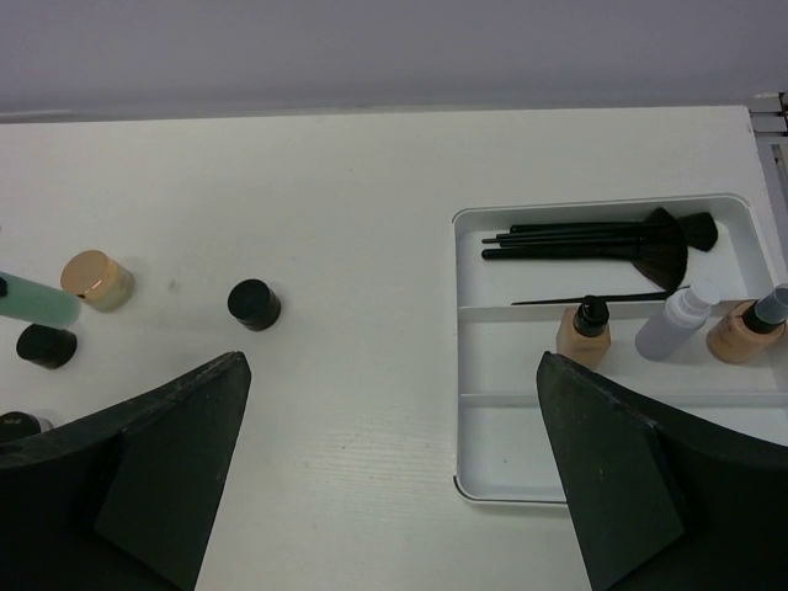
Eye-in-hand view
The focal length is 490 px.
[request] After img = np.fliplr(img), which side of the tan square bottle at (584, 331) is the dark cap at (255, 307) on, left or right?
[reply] right
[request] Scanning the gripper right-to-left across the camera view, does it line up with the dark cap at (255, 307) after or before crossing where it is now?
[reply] after
